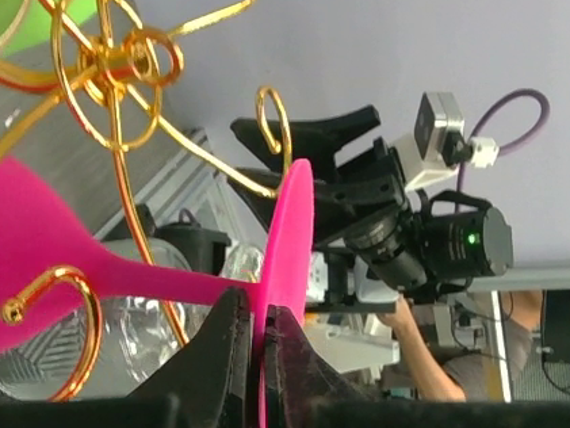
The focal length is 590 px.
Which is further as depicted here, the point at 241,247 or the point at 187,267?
the point at 241,247

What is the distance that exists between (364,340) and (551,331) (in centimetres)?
34.5

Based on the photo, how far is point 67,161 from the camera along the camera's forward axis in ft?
2.073

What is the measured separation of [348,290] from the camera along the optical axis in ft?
2.560

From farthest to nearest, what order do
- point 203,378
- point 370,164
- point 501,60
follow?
1. point 501,60
2. point 370,164
3. point 203,378

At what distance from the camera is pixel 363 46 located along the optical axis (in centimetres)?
76.1

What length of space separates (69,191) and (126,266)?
0.508 m

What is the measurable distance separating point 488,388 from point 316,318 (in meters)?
0.359

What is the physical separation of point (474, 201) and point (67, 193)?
1.369ft

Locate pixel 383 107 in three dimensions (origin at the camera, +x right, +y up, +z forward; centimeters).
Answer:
(13.2, 14.2, 79.2)

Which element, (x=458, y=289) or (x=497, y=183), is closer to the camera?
(x=458, y=289)

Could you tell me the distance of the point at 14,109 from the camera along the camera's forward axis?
570mm

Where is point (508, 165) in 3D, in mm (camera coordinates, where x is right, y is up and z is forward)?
(298, 64, 788)

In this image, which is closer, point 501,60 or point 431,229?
point 431,229

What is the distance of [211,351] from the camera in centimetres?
9.6

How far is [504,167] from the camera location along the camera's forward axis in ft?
2.596

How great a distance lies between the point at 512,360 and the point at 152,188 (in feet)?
2.314

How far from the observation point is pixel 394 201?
0.419 metres

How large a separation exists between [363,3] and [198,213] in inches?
14.25

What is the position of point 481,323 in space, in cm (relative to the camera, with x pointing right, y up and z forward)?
(35.9, -20.0, 107.0)

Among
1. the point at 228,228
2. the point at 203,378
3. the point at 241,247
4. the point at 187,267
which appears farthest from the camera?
the point at 228,228

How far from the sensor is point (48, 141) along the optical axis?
23.88 inches

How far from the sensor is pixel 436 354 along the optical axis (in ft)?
3.696
